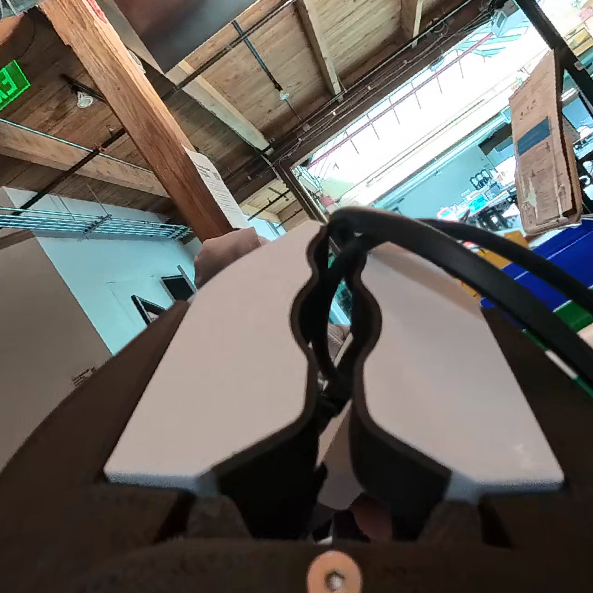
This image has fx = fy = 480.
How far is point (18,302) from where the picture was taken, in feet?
14.7 feet
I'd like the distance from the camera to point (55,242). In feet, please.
15.0 feet
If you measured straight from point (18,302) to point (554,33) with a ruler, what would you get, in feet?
14.9 feet
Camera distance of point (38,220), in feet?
13.6 feet
